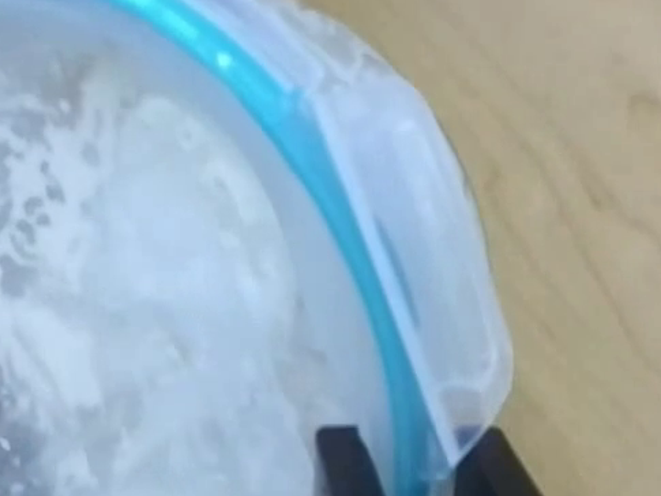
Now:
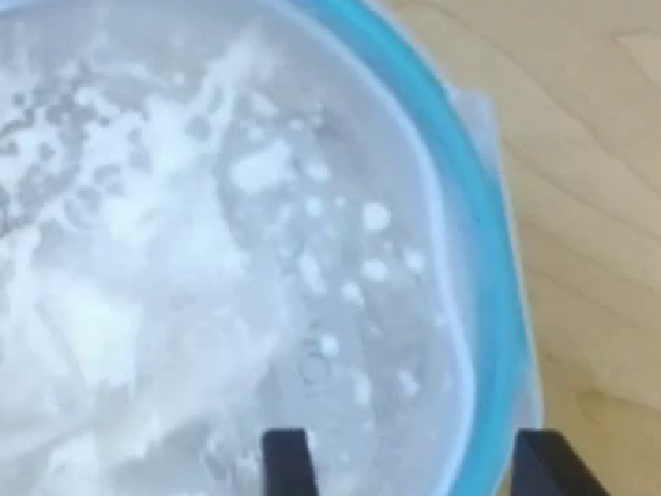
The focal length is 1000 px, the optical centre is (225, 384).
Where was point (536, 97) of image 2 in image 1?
out of view
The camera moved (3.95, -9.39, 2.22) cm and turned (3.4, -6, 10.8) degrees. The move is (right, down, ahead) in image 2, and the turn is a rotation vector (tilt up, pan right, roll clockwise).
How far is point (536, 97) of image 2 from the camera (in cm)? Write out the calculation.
In image 1: out of view, so can't triangulate
Estimated depth: about 24.6 cm
